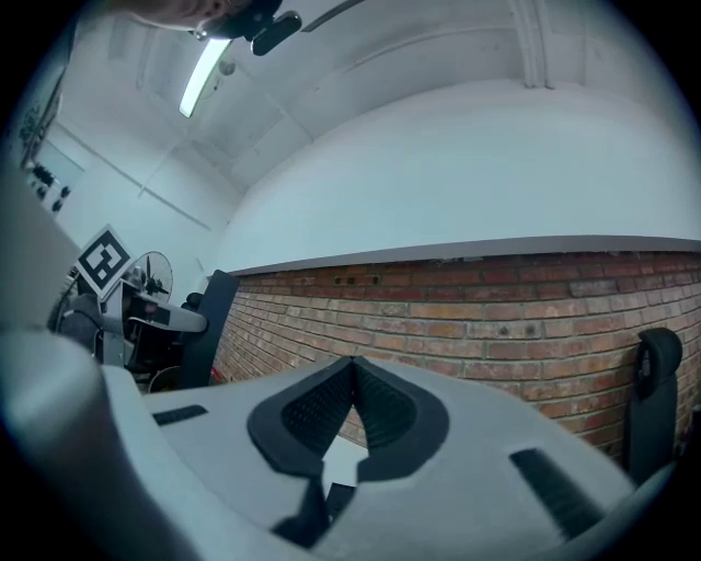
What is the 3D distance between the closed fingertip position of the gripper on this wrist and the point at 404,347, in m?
0.471

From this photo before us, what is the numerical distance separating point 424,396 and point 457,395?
0.016m

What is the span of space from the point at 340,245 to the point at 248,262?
872 mm

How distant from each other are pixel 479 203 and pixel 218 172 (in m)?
3.672

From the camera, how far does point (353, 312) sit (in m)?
0.659

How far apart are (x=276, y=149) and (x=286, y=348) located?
7.936 ft

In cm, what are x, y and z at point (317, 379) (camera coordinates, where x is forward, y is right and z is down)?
(7.8, -1.8, 5.5)

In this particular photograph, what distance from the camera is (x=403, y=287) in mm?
589

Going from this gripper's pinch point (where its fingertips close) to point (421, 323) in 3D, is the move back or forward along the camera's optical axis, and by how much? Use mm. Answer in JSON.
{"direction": "forward", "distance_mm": 399}

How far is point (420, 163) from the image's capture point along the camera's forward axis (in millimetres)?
594

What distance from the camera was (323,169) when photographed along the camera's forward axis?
1066mm

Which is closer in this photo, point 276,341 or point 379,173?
point 379,173

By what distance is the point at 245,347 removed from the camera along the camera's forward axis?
96.1cm

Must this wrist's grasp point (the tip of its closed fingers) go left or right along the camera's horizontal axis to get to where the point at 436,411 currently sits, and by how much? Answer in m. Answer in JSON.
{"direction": "right", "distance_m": 0.040}

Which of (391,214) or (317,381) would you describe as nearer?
(317,381)

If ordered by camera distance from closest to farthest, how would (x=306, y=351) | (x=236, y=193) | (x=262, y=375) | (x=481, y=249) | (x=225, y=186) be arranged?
(x=481, y=249)
(x=306, y=351)
(x=262, y=375)
(x=225, y=186)
(x=236, y=193)

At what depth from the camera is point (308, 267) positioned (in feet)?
2.734

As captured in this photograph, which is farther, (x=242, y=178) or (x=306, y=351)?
(x=242, y=178)

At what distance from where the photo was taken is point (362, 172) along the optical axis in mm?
784

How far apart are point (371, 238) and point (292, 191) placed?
98.9 cm

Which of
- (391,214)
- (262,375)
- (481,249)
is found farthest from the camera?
(262,375)

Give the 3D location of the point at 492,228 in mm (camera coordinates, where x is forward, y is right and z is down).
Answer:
(361, 384, -131)

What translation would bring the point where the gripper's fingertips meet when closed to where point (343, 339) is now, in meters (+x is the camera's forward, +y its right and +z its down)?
(0.525, -0.027, 0.198)

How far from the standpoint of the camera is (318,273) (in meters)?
0.860

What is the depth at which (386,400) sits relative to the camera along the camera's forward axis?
0.239 feet

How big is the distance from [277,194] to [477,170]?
1533 mm

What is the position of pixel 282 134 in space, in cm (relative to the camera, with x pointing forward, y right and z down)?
(158.1, -86.8, -176.9)
